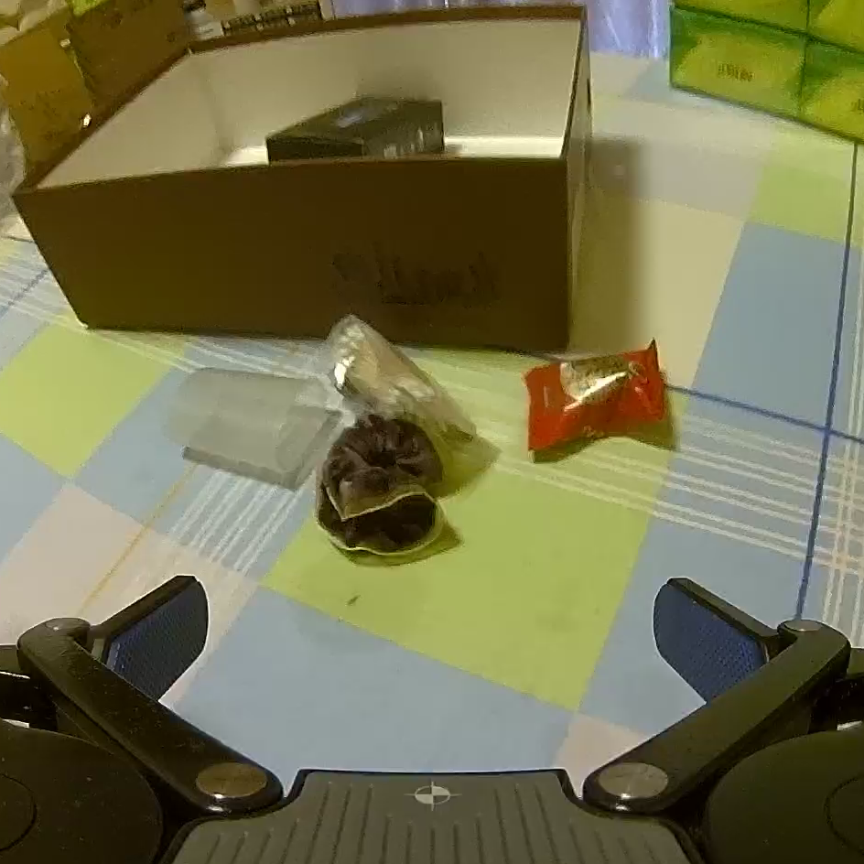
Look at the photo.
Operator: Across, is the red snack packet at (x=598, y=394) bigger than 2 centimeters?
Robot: yep
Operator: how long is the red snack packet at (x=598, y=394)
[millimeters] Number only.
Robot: 66
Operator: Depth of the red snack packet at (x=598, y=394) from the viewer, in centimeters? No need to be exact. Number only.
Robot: 31
